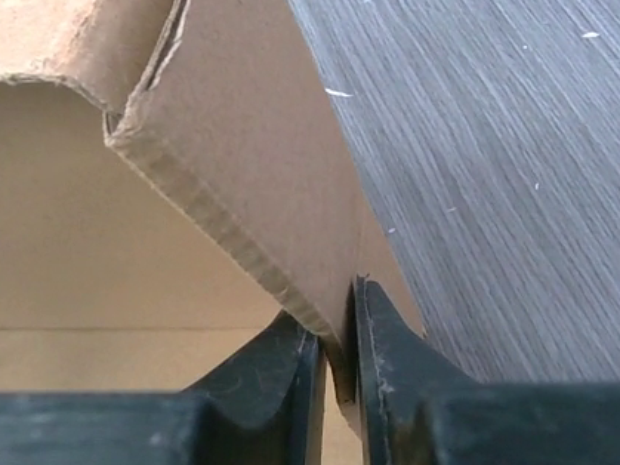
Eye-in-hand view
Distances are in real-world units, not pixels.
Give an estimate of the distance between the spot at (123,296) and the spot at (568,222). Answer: around 7.2 inches
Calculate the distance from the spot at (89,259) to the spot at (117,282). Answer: around 0.7 inches
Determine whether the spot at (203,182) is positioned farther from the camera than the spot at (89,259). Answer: nope
